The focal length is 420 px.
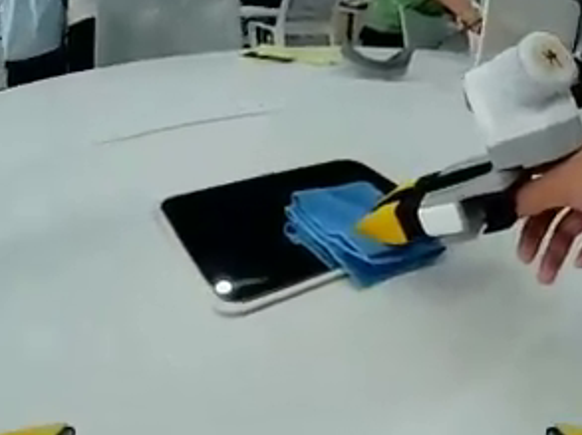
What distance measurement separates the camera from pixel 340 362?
24.3 centimetres

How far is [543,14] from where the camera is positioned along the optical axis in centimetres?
119.5

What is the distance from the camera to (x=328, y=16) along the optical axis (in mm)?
2961

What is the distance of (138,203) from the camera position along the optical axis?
39.6 cm

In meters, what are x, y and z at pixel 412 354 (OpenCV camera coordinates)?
(0.077, 0.086, 0.250)

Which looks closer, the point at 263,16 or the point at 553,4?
the point at 553,4

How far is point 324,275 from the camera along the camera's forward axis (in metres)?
0.31

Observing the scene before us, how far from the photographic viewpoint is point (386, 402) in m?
0.22

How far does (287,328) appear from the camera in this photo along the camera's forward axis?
26.5 cm

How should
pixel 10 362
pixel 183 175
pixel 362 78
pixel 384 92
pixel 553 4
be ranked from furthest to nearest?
pixel 553 4 → pixel 362 78 → pixel 384 92 → pixel 183 175 → pixel 10 362

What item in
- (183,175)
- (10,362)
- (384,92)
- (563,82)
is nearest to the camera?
(563,82)

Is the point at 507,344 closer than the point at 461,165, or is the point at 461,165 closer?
the point at 507,344

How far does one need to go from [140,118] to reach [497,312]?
1.875ft

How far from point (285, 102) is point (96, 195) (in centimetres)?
40.0

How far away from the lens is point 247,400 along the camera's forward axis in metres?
0.22

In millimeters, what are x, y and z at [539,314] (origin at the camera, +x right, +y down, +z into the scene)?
(194, 73, 281)

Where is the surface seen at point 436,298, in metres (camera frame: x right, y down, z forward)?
(0.108, 0.059, 0.295)

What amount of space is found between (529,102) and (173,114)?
547mm

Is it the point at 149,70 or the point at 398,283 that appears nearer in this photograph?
the point at 398,283

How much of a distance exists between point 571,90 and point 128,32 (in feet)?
4.00

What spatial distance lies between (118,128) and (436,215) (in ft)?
1.61

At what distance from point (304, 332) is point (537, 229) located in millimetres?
179

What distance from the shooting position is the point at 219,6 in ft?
4.00
